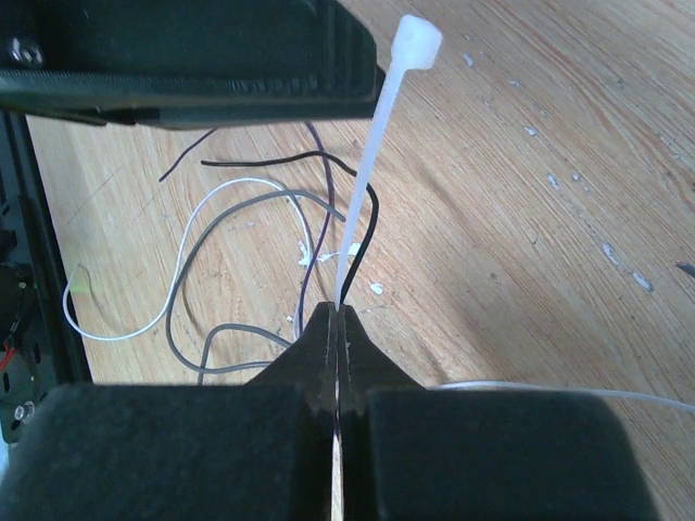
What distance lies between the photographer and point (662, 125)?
0.17 meters

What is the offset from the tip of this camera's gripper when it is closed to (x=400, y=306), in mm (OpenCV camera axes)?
(29, 3, 55)

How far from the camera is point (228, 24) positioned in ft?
0.29

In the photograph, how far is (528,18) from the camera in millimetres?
204

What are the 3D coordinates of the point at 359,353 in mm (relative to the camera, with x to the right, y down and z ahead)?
(2, 20, 96)

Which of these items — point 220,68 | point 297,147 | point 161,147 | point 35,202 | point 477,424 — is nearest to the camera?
point 477,424

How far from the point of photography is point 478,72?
21.1cm

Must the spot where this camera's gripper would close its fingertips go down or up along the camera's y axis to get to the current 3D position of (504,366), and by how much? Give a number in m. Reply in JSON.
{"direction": "down", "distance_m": 0.025}

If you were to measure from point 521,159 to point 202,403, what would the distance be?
192 millimetres

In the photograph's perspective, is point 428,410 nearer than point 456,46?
Yes

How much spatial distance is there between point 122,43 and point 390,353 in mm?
158

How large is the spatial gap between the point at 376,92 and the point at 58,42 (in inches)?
2.80

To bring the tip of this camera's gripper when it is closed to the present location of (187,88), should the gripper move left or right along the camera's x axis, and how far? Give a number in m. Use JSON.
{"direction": "left", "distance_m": 0.028}

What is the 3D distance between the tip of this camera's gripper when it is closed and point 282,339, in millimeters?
89

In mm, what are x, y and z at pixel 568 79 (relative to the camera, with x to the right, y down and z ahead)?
(98, -83, 190)

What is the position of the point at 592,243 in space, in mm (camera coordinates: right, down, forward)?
(99, -8, 173)

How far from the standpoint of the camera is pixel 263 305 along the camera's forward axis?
0.786 feet

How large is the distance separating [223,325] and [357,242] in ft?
0.31

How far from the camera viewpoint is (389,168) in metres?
0.22

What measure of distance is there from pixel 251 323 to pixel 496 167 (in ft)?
0.50

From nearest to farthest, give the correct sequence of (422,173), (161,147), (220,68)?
(220,68) < (422,173) < (161,147)

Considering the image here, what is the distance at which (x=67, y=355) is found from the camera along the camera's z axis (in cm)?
30.5

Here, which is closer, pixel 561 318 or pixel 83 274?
pixel 561 318

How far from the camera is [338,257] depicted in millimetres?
224

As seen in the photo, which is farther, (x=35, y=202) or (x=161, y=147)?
(x=35, y=202)

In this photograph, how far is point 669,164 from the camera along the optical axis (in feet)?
0.55

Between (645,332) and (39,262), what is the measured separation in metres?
0.40
